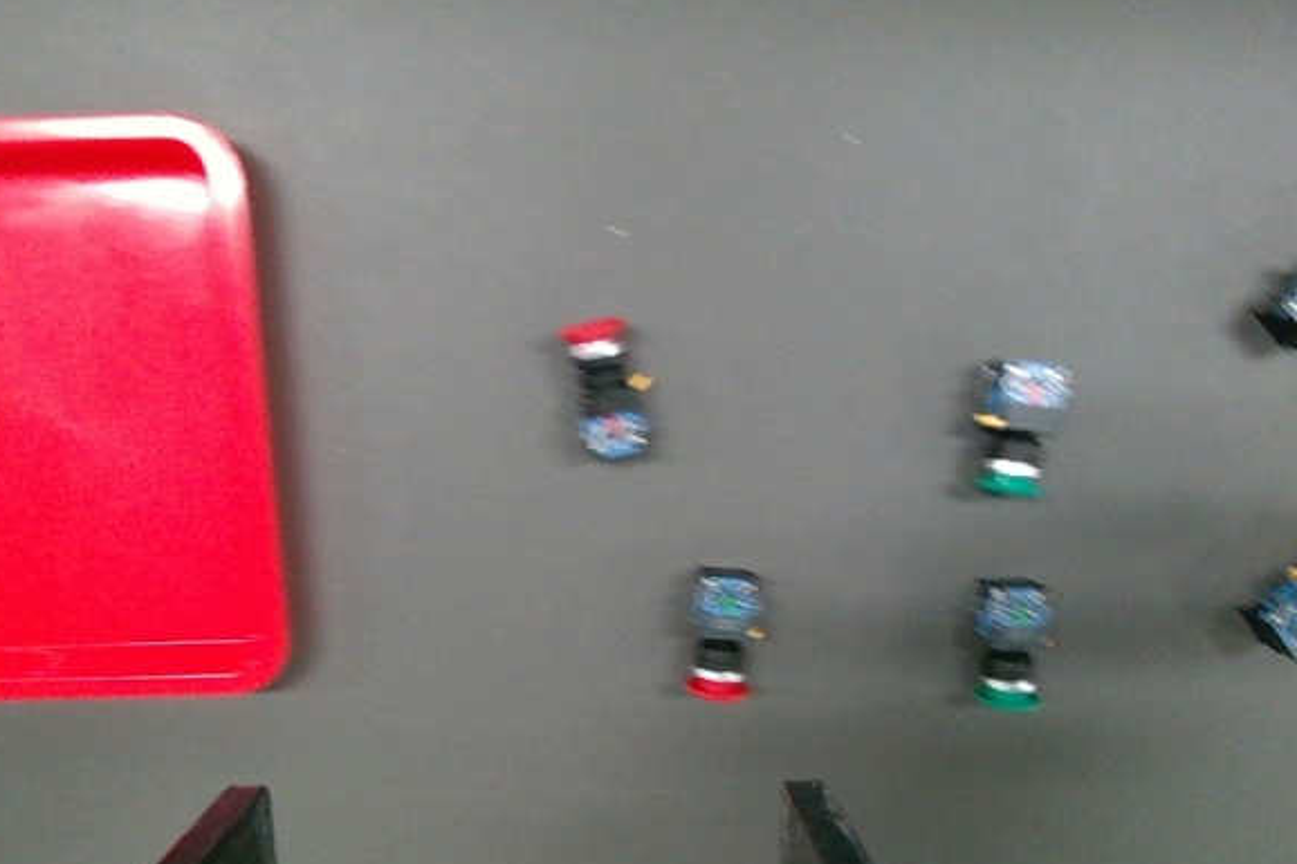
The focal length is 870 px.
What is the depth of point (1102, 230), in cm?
50.3
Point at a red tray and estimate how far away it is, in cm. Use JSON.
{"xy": [66, 411], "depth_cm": 52.6}
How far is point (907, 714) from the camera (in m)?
0.56
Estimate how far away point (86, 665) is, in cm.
54.4
